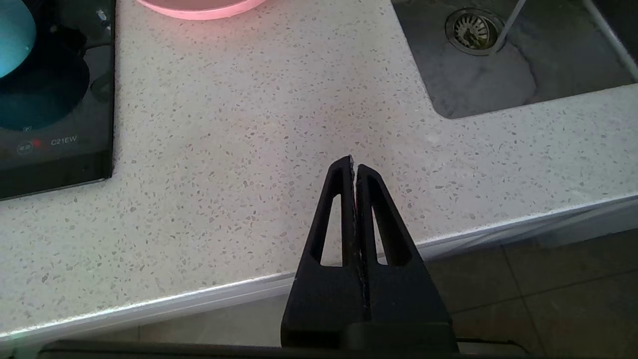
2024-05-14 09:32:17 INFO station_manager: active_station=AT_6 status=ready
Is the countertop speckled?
Yes, the pale countertop is covered in small speckles.
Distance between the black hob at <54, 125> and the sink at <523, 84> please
The distance is about 455 mm.
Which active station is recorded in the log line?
AT_6
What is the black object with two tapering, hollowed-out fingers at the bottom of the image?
It is a gripper.
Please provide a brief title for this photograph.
Robot gripper above a kitchen worktop
